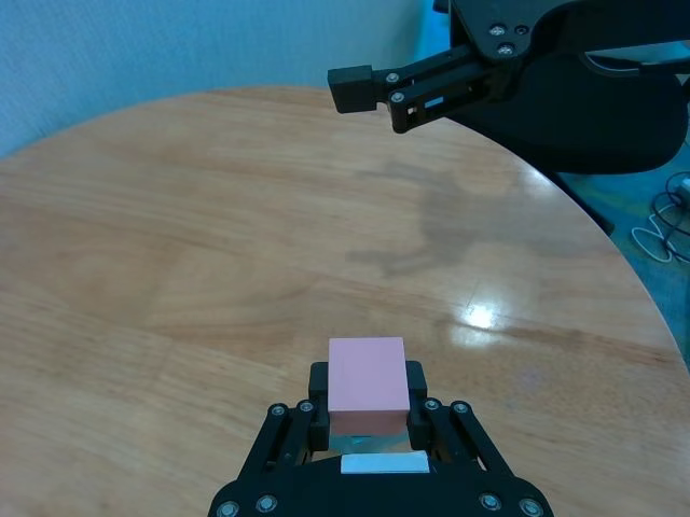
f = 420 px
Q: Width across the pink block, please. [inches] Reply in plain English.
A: 1.1 inches, roughly.
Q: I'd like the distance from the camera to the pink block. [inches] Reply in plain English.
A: Looks like 6.2 inches.
